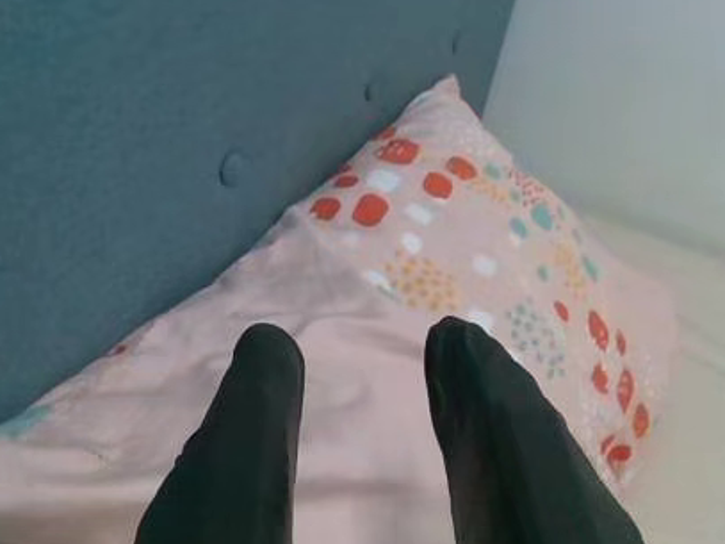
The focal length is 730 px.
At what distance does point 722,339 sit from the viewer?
83.8 centimetres

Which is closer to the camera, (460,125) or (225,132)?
(225,132)

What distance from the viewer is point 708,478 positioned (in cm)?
66.6

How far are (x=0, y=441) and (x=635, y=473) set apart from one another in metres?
0.536

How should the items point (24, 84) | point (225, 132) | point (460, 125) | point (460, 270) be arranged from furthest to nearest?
point (460, 125), point (460, 270), point (225, 132), point (24, 84)

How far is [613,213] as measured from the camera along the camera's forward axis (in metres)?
1.016

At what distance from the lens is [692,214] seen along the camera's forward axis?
97.8 cm

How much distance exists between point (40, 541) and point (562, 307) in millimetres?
417

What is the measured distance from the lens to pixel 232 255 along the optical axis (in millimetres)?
483

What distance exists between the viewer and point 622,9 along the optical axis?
0.911 meters

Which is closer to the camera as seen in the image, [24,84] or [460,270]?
[24,84]

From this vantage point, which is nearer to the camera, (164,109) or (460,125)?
(164,109)

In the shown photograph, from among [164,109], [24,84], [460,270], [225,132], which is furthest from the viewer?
[460,270]

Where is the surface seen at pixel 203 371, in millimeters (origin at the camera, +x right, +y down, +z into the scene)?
(-84, 53, 378)

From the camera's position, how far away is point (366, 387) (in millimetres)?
391

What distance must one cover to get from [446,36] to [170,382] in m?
0.520

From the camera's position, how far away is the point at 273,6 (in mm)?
422

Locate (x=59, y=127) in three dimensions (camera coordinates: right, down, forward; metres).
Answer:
(-0.130, -0.062, 0.301)

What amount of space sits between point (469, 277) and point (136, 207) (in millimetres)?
244

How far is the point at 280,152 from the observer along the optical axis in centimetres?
49.9

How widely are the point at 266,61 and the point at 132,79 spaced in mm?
122

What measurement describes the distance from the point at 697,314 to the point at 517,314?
0.445 metres

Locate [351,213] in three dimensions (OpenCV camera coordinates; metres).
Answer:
(-0.009, -0.042, 0.524)
